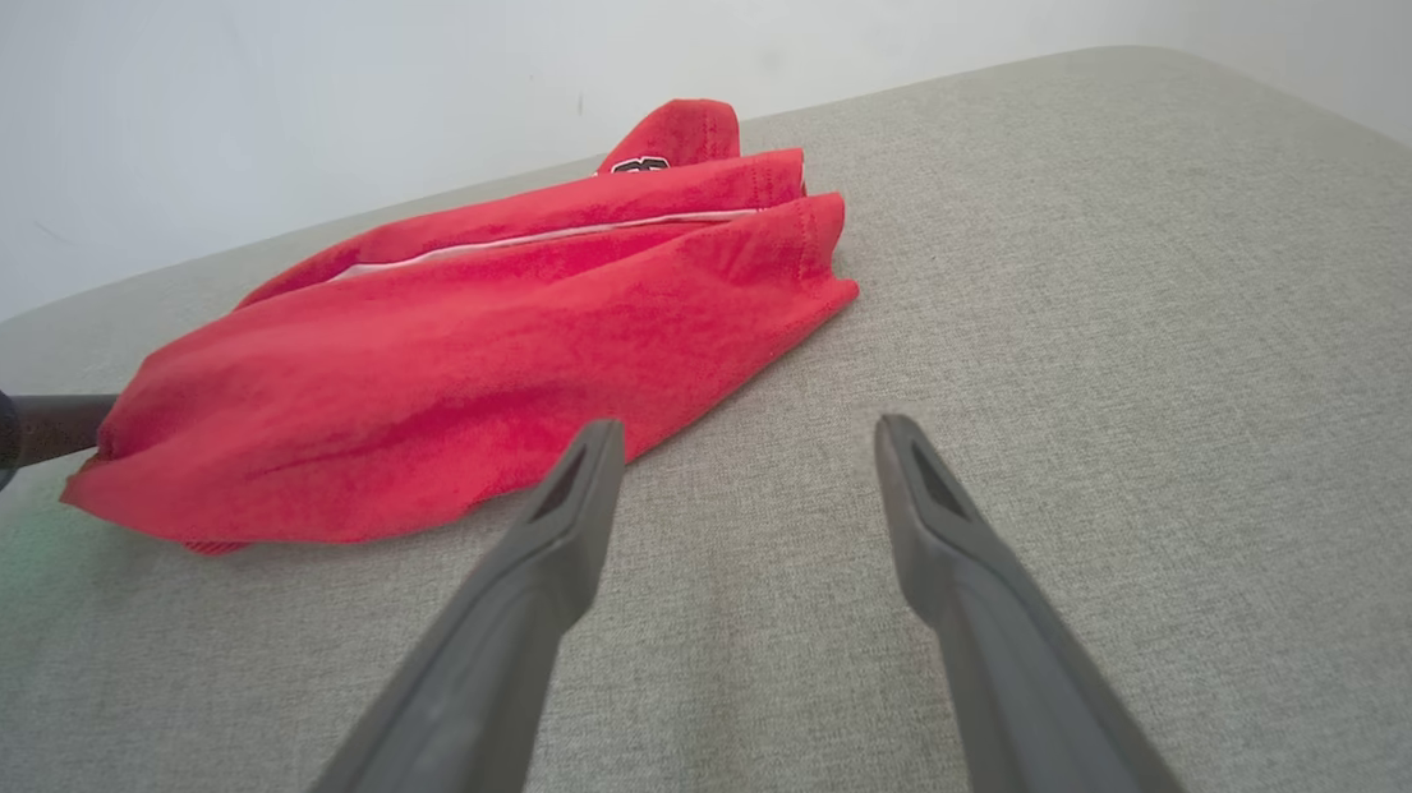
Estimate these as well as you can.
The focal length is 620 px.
Q1. What size is the garment along its longest edge (mm)? Digits only.
A1. 268

Q2. How far away does the garment sit from the point where this was shot (mm)? Digits only.
A2. 197

